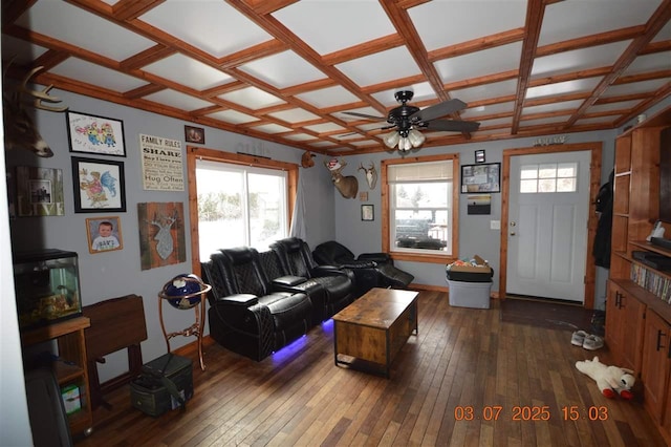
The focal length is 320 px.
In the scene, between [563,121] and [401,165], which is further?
[401,165]

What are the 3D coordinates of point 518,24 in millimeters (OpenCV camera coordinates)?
(1012, -1099, 1747)

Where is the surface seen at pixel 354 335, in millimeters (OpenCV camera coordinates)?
(171, 986, 2789)

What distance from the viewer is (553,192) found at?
434 centimetres

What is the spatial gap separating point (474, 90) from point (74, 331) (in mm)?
3484

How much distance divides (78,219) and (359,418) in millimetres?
2594

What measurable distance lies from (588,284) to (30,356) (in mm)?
5800

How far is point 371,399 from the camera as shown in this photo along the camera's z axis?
2.44 metres

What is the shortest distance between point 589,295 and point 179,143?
537 cm

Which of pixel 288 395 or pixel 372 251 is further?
pixel 372 251

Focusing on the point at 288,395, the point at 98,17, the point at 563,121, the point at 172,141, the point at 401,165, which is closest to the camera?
the point at 98,17

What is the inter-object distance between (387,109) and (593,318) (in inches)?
130

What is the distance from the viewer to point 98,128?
2.56 meters

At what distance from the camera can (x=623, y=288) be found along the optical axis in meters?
2.70

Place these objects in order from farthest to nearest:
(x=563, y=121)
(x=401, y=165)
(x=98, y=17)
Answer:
(x=401, y=165) > (x=563, y=121) > (x=98, y=17)

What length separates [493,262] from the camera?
186 inches

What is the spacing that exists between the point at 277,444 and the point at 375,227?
157 inches

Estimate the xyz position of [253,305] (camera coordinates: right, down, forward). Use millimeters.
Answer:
(-784, 784, 3010)

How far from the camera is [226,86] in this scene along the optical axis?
8.23 feet

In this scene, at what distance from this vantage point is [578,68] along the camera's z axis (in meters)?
2.32

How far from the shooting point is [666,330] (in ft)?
6.47

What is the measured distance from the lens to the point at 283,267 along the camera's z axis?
4.22 meters

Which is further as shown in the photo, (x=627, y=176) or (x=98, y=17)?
(x=627, y=176)
